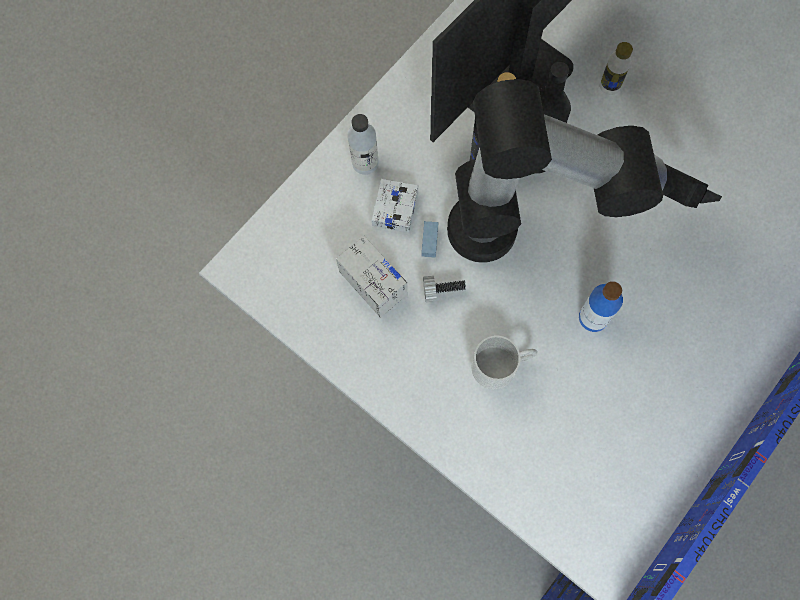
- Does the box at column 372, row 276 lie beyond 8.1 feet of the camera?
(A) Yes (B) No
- (B)
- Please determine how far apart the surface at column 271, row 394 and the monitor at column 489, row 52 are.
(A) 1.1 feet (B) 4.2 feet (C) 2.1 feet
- (B)
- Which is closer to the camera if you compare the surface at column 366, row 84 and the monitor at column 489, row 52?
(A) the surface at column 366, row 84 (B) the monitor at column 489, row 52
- (B)
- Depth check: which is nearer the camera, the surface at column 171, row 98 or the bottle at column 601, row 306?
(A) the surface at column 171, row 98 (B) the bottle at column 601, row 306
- (B)
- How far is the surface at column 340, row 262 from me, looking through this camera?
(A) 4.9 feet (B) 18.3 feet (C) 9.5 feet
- (A)
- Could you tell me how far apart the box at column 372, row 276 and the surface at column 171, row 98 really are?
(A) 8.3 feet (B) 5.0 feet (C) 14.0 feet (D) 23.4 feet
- (B)
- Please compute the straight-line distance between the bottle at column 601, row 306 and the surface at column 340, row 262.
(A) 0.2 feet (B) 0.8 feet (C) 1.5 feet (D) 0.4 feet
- (C)
